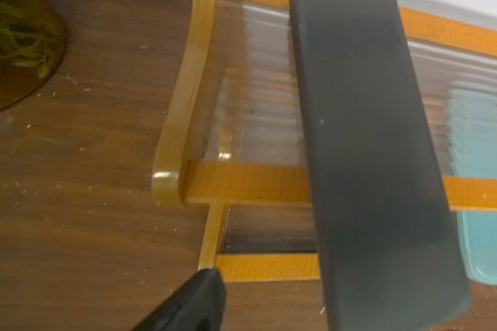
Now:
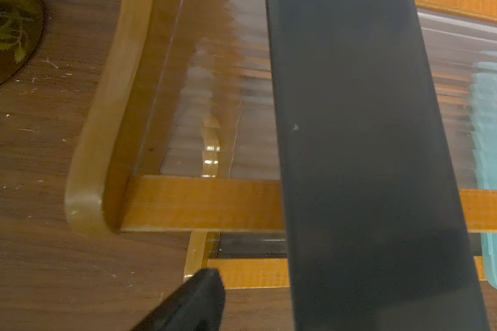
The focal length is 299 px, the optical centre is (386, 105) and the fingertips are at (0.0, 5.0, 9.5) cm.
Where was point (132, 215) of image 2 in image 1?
[194, 190]
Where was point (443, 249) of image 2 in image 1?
[430, 212]
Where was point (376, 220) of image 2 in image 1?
[380, 191]
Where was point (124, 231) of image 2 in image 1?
[186, 202]
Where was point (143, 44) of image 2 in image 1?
[205, 60]
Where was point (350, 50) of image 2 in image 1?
[359, 67]
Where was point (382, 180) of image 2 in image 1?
[384, 162]
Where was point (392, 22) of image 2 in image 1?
[389, 48]
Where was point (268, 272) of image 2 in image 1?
[272, 266]
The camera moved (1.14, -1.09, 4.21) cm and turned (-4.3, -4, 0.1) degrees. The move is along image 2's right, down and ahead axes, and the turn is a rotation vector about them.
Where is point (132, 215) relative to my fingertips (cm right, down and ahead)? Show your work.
Match in image 1: (194, 190)
Lens distortion: small
With the camera's turn undone = (194, 190) rotated by (4.3, 4, -0.1) degrees = (225, 164)
Disparity in x = 225 - 132 = 93 px
Pixels from centre = 225 - 386 = -161 px
Depth = (focal length × move right - pixels from centre × move ahead) / disparity = (299 × 1.14 - (-161) × 4.21) / 93 = (340.86 - (-677.81)) / 93 = 1018.67 / 93 = 11.0 cm
Right of the camera ≈ -9.4 cm
Down from the camera ≈ 3.7 cm
From the fingertips = (right, down, depth) - fingertips = (-9.4, 3.7, 11.0) - (0.0, 5.0, 9.5) = (-9.4, -1.3, 1.5) cm
If I closed now, would that point be between the fingertips? no
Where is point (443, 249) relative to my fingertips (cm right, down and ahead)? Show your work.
Match in image 1: (430, 212)
Lens distortion: small
With the camera's turn undone = (430, 212) rotated by (4.3, 4, -0.1) degrees = (450, 188)
Disparity in y = 188 - 249 = -61 px
Pixels from centre = 188 - 105 = 83 px
Depth = (focal length × move down - pixels from centre × move ahead) / disparity = (299 × (-1.09) - 83 × 4.21) / (-61) = (-325.91 - 349.43) / (-61) = -675.34 / (-61) = 11.1 cm
Right of the camera ≈ 2.1 cm
Down from the camera ≈ 5.0 cm
From the fingertips = (right, down, depth) - fingertips = (2.1, 5.0, 11.1) - (0.0, 5.0, 9.5) = (2.1, 0.0, 1.6) cm
If I closed now, would that point be between the fingertips? maybe
